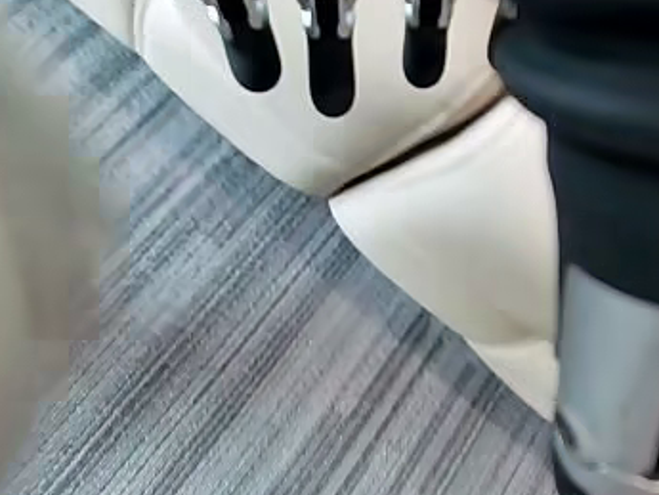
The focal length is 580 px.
Q1. camera distance: point <474, 316> less than point <287, 285>? Reply YES or NO.
A1. YES

Q2. Need the farther of point <243, 171> and point <287, 46> from the camera.
A2. point <243, 171>

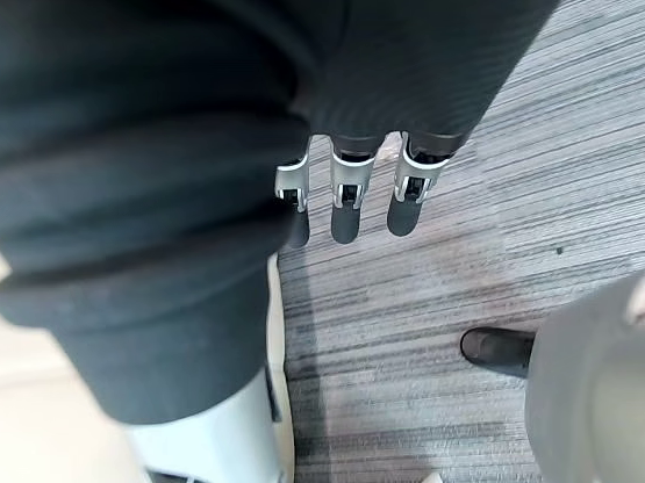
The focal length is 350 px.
Q3. camera distance: point <328, 327> less than point <83, 447>? Reply YES or NO.
A3. NO

Q4. Need the farther of point <427, 93> and point <4, 384> from the camera.
A4. point <4, 384>

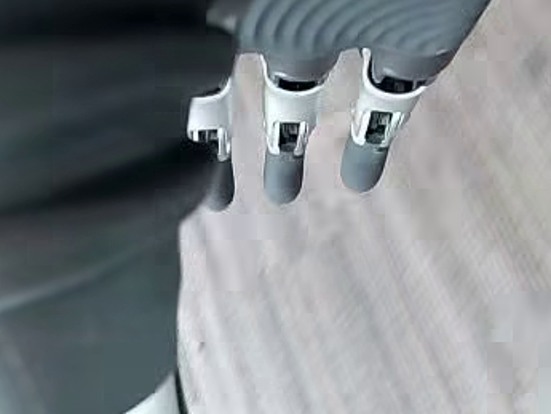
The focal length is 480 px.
Q5. camera distance: point <107, 394> less than point <387, 218>? Reply YES or NO.
A5. YES

Q6. Need the farther of point <332, 322> and point <382, 23> from the camera.
A6. point <332, 322>

